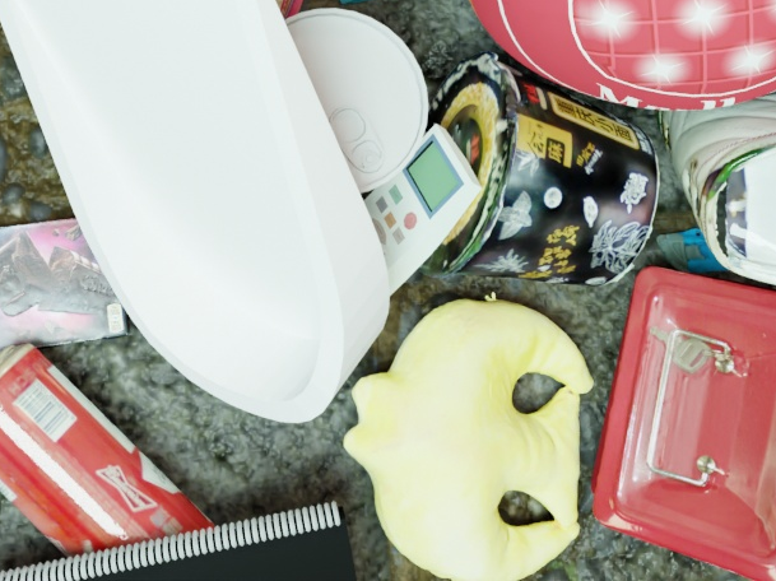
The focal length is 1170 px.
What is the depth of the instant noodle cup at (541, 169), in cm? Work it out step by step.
Edges: (459, 66), (625, 273)
Physical size ≈ 16.0 cm
Size in pixels = √((625 - 459)² + (273 - 66)²) = 265 px
Depth = focal length × physical size / size in pixels = 1170 × 16.0 / 265 = 70.6 cm
